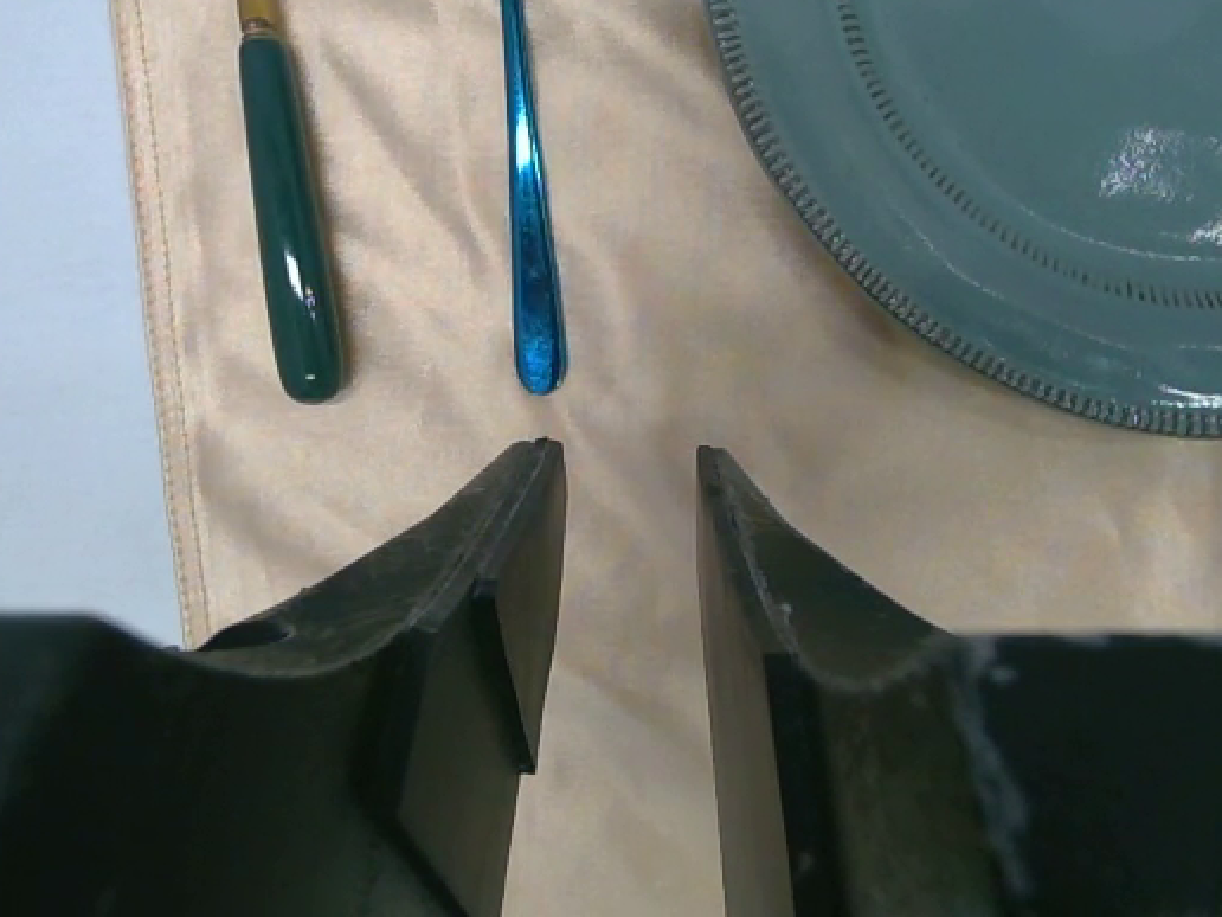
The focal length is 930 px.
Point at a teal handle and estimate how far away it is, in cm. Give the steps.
Location: (292, 240)
Endpoints: (256, 31), (317, 400)
Size in the image = sqrt((317 - 256)^2 + (400 - 31)^2) = 374 px
Real size: about 8.2 cm
Depth = focal length * real size / size in the image = 930 * 8.2 / 374 = 20.4 cm
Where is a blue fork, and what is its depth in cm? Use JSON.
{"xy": [534, 254], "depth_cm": 20.9}
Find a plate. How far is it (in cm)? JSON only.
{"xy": [1059, 39], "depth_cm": 19.4}
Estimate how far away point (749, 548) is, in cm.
9.7
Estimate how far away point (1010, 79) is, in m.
0.194
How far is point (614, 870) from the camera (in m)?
0.220
